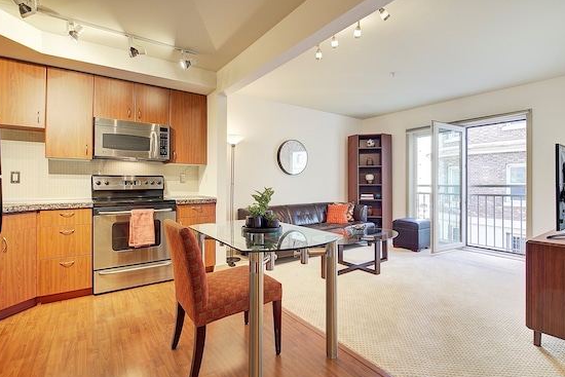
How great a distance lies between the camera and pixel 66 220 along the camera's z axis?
9.57ft

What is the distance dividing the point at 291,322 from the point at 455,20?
296 centimetres

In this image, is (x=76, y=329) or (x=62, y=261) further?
(x=62, y=261)

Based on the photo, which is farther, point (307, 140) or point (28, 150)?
point (307, 140)

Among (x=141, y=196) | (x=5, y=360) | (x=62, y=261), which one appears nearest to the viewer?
(x=5, y=360)

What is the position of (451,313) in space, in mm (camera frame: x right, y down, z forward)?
(1481, 1093, 2491)

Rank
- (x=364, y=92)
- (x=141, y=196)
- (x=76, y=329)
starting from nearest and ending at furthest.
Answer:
1. (x=76, y=329)
2. (x=141, y=196)
3. (x=364, y=92)

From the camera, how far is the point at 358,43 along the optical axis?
2932 millimetres

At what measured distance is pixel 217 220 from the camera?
150 inches

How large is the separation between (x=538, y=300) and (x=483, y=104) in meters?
3.63

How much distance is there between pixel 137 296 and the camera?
3.05 m

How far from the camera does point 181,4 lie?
2.31 metres

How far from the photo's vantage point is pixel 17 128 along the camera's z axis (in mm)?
3052

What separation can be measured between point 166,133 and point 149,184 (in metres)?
0.67

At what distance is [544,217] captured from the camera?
3.86 metres

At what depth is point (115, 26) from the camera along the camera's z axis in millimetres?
2655

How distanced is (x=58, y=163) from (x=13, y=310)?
1512 millimetres

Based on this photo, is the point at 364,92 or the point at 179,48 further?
the point at 364,92

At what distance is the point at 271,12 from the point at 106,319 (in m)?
2.88

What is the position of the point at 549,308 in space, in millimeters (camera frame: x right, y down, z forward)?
(1820, 818, 1907)

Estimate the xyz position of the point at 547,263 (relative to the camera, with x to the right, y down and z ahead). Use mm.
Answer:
(1813, 512, 1909)

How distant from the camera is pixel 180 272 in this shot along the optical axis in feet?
5.77

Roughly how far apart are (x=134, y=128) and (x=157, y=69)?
0.72 metres
